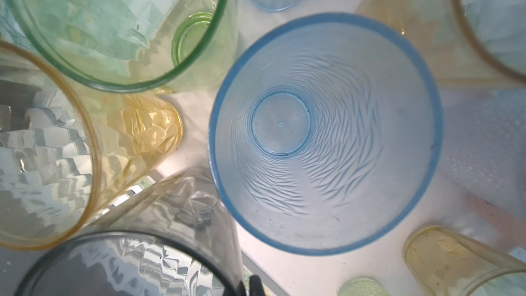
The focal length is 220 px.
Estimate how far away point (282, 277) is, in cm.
25.0
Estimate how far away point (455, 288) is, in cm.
16.4
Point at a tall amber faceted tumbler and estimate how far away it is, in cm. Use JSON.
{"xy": [89, 142], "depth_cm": 8.5}
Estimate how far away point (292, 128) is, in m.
0.214
